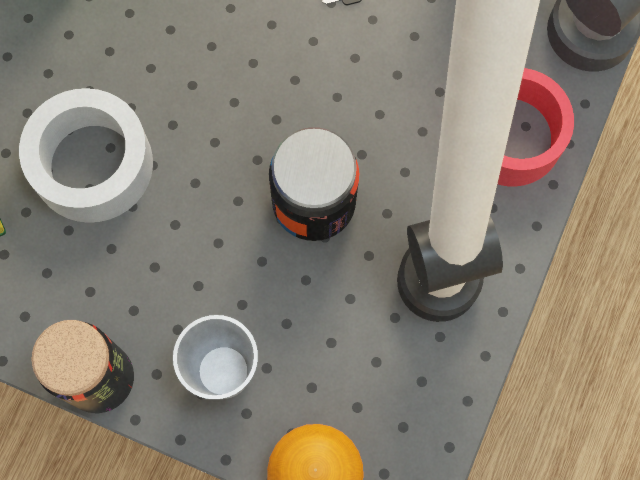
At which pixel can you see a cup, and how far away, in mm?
(215, 357), 965 mm

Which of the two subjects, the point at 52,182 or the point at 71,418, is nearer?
the point at 52,182

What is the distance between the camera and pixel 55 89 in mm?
1032

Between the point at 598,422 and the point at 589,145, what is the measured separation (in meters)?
0.84

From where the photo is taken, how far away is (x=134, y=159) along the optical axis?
0.96 meters

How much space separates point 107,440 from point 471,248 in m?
1.06

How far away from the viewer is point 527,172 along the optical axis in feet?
3.19

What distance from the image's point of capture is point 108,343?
0.86 metres

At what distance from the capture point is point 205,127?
1023 mm

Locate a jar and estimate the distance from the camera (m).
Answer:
[314,183], 0.903 m

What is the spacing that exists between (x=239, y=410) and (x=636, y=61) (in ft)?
3.98

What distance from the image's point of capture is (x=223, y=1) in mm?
1056

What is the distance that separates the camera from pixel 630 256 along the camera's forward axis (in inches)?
71.33

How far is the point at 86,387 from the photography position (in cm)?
83.7

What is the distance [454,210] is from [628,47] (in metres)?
0.35

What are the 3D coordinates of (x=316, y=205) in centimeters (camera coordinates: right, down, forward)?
(-0.3, -2.8, 89.8)

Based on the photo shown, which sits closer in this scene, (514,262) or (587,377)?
(514,262)

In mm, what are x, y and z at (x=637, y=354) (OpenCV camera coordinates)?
(509, 184, 1771)
